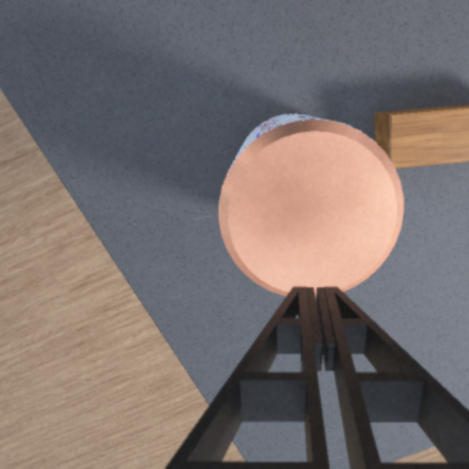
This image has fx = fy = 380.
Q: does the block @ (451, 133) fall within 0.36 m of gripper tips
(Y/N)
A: Y
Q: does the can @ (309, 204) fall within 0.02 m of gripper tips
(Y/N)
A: N
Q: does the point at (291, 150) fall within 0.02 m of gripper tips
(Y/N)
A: N
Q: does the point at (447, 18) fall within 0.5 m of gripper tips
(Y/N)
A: Y
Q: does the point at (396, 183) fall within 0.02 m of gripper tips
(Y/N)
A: N
